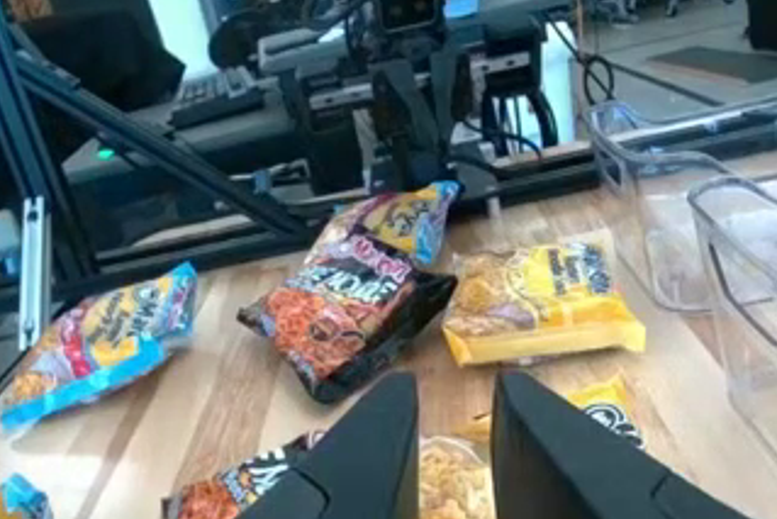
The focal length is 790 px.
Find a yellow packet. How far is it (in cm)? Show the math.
Pixel: (537, 305)
Edges: (449, 310), (619, 295)
Span in pixels = √((619 − 449)² + (310 − 295)²) = 171 px
Actual span ≈ 10.3 cm
Depth = focal length × actual span ÷ span in pixels = 790 × 10.3 ÷ 171 = 47.6 cm
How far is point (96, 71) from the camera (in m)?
1.794
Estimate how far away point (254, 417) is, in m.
0.461
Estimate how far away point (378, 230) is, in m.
0.640
